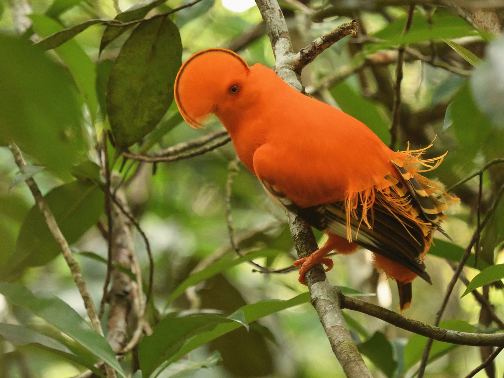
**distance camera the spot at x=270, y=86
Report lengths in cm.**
73 centimeters

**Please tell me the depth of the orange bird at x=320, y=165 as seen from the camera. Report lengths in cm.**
67 centimeters

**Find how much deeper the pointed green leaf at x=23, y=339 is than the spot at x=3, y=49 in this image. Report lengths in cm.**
30 centimeters

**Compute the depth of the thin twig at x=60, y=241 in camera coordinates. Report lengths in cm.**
73 centimeters

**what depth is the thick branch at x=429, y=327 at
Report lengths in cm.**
60 centimeters

